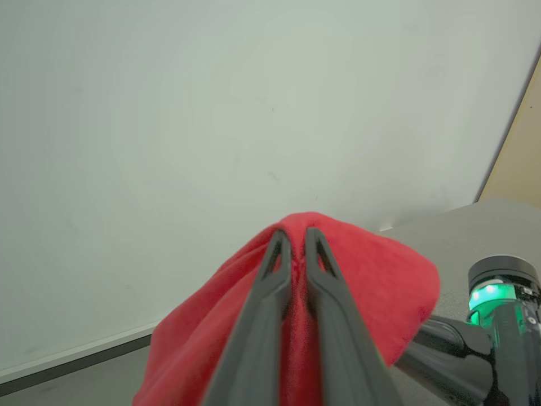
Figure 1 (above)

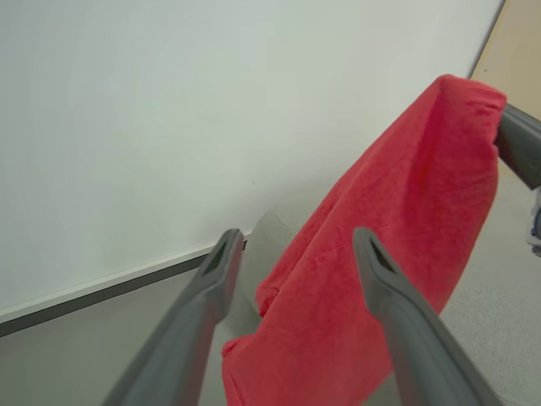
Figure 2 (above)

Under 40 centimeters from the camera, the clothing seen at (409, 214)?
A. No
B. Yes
B
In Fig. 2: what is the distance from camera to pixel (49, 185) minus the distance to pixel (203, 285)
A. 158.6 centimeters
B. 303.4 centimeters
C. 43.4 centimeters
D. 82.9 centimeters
C
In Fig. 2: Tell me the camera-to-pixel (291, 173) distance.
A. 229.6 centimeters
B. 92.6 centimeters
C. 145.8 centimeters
B
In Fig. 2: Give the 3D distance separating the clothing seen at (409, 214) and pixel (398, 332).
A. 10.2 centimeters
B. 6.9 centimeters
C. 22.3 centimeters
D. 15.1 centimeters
A
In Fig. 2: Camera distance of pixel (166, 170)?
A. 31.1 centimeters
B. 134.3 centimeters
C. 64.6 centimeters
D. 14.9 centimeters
C
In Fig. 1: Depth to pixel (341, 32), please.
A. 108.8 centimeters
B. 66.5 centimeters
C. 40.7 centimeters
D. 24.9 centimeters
B
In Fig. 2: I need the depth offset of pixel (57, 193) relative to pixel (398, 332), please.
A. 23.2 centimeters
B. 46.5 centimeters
B
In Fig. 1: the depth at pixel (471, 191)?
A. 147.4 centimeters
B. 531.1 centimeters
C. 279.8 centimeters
A
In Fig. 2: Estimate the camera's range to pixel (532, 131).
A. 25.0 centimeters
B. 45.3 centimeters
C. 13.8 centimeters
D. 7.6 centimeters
C
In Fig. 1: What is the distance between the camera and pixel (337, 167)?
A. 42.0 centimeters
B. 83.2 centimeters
B
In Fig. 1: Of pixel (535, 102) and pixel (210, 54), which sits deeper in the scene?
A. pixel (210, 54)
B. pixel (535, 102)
B
